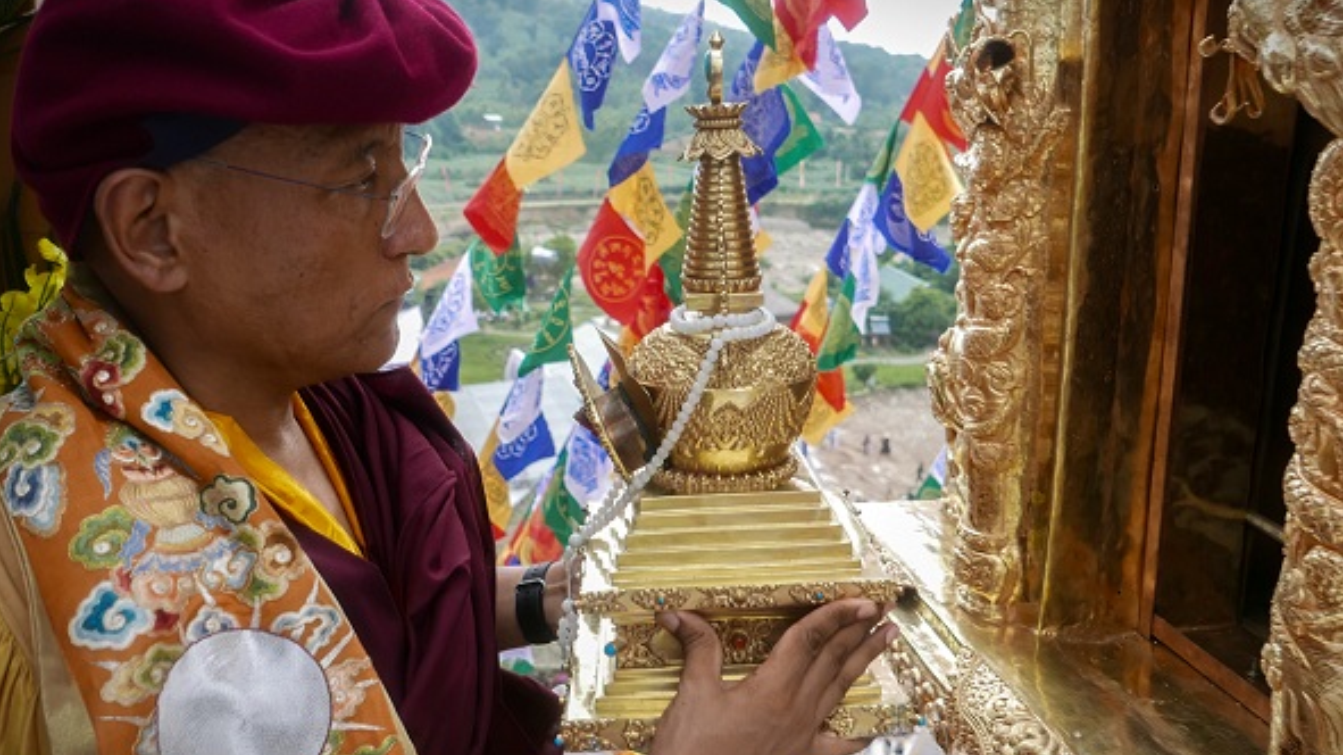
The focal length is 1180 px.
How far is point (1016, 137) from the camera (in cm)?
111.0
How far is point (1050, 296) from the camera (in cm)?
114.0
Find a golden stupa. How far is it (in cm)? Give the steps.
Position in the image: (712, 485)
Opposite edges: (644, 744), (719, 42)
Size in pixels = √((719 − 644)² + (744 − 42)²) = 706 px
Physical size ≈ 52.1 cm
Depth = focal length × physical size ÷ size in pixels = 1180 × 52.1 ÷ 706 = 87.1 cm
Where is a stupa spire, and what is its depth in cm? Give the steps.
Position in the image: (719, 203)
Opposite edges: (714, 32), (723, 312)
Size in pixels = √((723 − 714)² + (312 − 32)²) = 280 px
Physical size ≈ 21.2 cm
Depth = focal length × physical size ÷ size in pixels = 1180 × 21.2 ÷ 280 = 89.3 cm
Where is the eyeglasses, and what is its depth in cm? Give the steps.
Position in the image: (364, 183)
Opposite edges: (192, 162), (421, 180)
Size in pixels = √((421 − 192)² + (180 − 162)²) = 230 px
Physical size ≈ 13.9 cm
Depth = focal length × physical size ÷ size in pixels = 1180 × 13.9 ÷ 230 = 71.3 cm
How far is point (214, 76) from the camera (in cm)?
60.1
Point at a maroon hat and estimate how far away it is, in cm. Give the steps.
Position in the image: (217, 53)
Opposite edges: (17, 89), (453, 12)
Size in pixels = √((453 − 17)² + (89 − 12)²) = 443 px
Physical size ≈ 23.2 cm
Depth = focal length × physical size ÷ size in pixels = 1180 × 23.2 ÷ 443 = 61.8 cm
